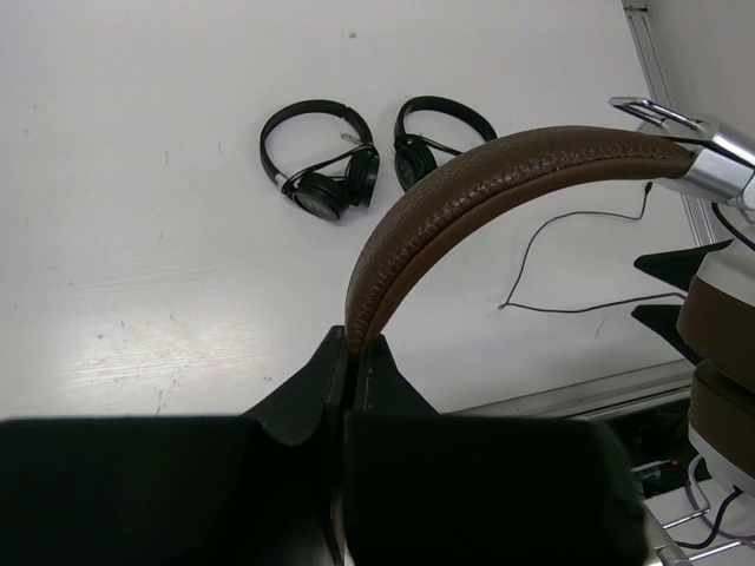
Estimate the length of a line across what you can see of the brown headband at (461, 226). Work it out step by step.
Actual span: about 7.7 cm
Endpoints: (348, 290), (629, 132)
Apparent span = sqrt((629 - 348)^2 + (290 - 132)^2) = 322 px
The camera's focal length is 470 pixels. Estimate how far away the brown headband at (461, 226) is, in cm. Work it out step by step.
Depth = focal length * actual span / apparent span = 470 * 7.7 / 322 = 11.2 cm
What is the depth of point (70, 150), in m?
0.540
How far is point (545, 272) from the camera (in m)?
0.671
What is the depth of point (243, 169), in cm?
58.9
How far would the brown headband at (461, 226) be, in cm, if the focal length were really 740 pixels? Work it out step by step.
Depth = focal length * actual span / apparent span = 740 * 7.7 / 322 = 17.7 cm
